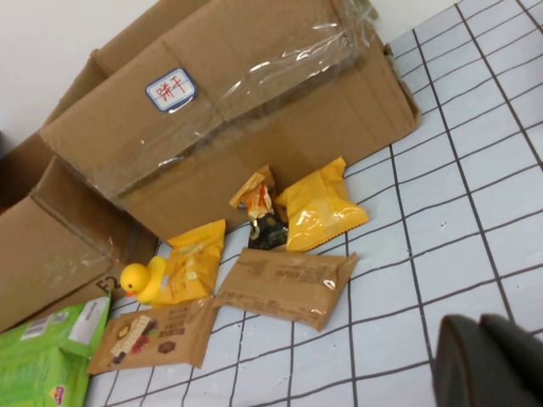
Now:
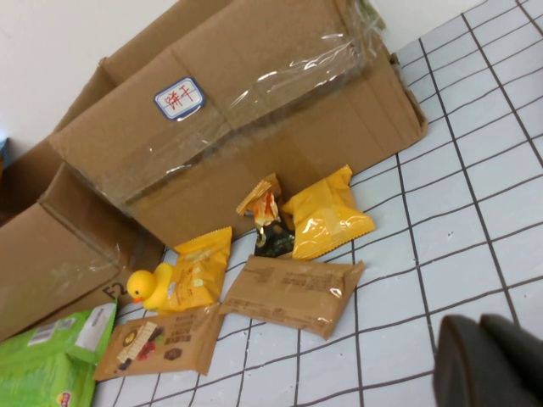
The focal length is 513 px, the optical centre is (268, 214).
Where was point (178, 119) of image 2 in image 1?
[170, 111]
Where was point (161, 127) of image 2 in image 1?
[153, 119]
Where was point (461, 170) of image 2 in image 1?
[454, 161]
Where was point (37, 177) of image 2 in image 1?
[29, 170]
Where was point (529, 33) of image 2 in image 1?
[522, 23]
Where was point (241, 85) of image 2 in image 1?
[233, 76]
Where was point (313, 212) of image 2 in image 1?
[307, 204]
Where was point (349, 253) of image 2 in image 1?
[343, 245]
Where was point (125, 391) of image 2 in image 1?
[119, 384]
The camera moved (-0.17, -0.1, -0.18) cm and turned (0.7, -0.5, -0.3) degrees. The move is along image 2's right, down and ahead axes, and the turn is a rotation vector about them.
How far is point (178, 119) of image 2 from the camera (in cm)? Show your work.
Same point in image 1: (170, 111)
Lens distortion: small
With the camera's turn undone = (170, 111) rotated by (-0.7, 0.5, 0.3) degrees = (175, 117)
Parallax in x = 175 - 178 = -3 px, too small to triangulate
Estimated depth ~ 42.5 cm
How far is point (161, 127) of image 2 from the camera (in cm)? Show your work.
Same point in image 1: (153, 119)
Lens distortion: small
With the camera's turn undone = (153, 119) rotated by (-0.7, 0.5, 0.3) degrees = (158, 125)
Parallax in x = 158 - 161 = -3 px, too small to triangulate
Estimated depth ~ 42.9 cm
